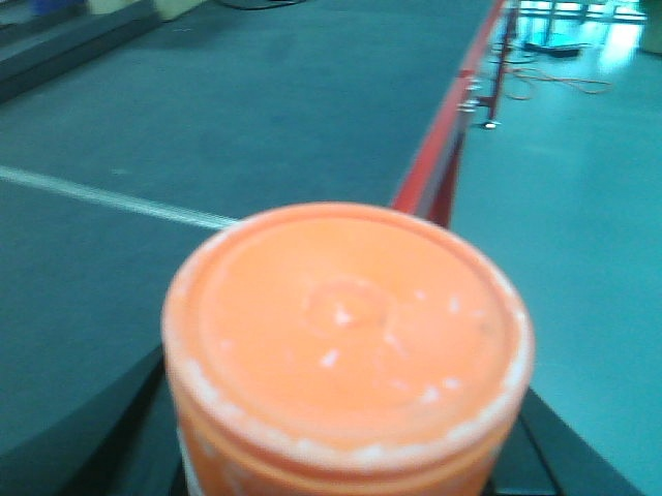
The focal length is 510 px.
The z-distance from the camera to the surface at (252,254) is 9.1 centimetres.
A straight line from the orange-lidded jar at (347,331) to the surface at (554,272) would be 178.3 centimetres long.
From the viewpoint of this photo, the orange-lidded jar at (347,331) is 8.0 centimetres away.
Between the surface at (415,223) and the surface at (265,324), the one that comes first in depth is the surface at (265,324).
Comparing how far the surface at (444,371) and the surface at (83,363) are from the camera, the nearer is the surface at (444,371).
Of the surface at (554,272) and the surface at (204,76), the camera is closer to the surface at (204,76).
